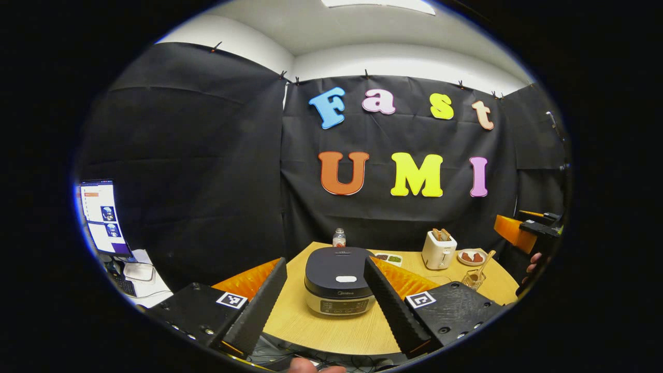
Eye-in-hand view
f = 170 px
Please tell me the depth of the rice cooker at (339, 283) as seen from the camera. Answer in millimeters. 314 mm or so.
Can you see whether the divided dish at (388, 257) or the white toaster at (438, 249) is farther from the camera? The more distant is the divided dish.
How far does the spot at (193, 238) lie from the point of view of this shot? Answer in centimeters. Close to 54.0 cm.
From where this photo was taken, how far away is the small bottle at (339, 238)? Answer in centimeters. 72.4 cm, roughly.
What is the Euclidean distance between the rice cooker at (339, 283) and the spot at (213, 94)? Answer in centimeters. Just about 101.2 cm.
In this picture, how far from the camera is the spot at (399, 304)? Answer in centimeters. It's 6.5 cm away.
